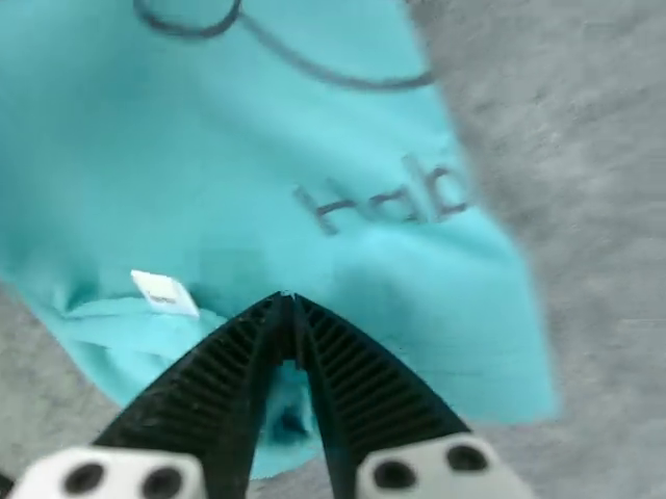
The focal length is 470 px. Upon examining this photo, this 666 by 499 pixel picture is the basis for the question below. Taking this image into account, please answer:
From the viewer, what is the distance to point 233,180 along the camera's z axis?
144 mm

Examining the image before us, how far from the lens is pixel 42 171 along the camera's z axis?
0.143 metres

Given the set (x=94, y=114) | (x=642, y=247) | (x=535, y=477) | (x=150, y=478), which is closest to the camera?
(x=150, y=478)

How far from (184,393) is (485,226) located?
4.08 inches

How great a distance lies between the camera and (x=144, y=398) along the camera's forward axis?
0.091 m

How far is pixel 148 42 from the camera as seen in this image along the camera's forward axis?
0.134 meters

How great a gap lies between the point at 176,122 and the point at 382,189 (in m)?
0.065

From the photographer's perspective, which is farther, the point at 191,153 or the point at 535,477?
the point at 535,477

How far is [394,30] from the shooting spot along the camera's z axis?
0.132 m

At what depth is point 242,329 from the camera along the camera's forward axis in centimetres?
11.7

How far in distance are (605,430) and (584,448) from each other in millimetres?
12

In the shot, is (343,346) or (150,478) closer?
(150,478)

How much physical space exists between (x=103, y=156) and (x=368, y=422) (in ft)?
0.358

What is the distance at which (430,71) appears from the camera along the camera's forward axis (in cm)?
13.7

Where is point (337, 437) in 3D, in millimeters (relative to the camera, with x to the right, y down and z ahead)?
(2, 36, 87)

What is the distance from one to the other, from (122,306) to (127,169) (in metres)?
0.046

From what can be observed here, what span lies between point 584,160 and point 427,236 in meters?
0.054

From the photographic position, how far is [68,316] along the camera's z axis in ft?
0.517

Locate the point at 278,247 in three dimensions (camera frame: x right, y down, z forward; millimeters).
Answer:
(-16, 1, 153)

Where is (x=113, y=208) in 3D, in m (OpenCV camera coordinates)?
(-0.066, -0.011, 0.147)

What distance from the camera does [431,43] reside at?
0.439ft

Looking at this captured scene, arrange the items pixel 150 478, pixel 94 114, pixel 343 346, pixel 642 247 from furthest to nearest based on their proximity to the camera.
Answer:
pixel 642 247 → pixel 94 114 → pixel 343 346 → pixel 150 478
